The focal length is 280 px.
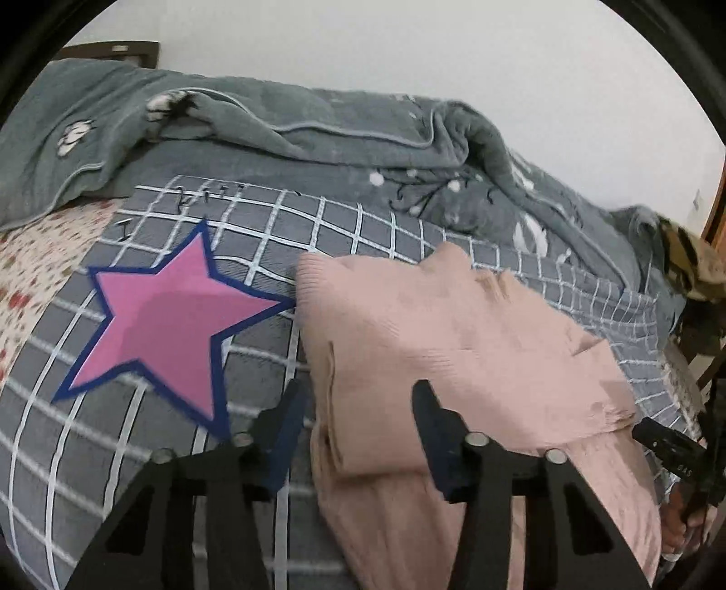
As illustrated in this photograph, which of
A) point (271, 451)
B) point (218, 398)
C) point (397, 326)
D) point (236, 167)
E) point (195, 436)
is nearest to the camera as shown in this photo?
point (271, 451)

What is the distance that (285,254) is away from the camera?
22.7 centimetres

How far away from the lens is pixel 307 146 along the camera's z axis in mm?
289

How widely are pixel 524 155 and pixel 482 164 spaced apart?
446 mm

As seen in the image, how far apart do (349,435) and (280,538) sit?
0.197ft

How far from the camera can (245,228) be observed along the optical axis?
22.4 cm

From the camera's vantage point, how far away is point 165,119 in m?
0.212

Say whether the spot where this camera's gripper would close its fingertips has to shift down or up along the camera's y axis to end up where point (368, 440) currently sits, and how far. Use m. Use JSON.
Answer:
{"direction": "down", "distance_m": 0.024}

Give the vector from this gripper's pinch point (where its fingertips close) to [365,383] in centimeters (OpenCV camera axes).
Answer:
(0.4, 0.0, 1.0)

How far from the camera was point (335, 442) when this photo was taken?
0.396ft

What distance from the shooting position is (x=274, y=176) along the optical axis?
0.940 feet

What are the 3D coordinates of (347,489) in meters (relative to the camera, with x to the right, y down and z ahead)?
(-0.005, 0.079, 0.109)

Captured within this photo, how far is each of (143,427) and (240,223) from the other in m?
0.187

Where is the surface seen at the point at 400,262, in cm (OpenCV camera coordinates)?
(4.2, -5.3, 27.2)

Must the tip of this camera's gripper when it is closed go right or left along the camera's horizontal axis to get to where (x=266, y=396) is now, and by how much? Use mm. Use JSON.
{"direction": "left", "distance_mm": 50}

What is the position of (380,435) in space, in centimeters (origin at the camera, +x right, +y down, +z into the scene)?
(1.0, 5.7, 12.4)

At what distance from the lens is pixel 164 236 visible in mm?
195

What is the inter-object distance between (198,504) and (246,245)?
0.193 metres

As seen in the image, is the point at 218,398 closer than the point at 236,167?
Yes

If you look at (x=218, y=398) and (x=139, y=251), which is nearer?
(x=218, y=398)

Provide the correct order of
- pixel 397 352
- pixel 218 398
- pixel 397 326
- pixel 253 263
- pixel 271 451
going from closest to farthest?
1. pixel 271 451
2. pixel 218 398
3. pixel 397 352
4. pixel 397 326
5. pixel 253 263

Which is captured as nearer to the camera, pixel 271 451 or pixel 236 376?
pixel 271 451

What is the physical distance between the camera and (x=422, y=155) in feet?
1.083

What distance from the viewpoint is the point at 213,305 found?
172 millimetres

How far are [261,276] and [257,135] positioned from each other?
0.198 meters

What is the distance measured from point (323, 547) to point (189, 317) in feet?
0.505

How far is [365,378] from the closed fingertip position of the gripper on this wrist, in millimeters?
12
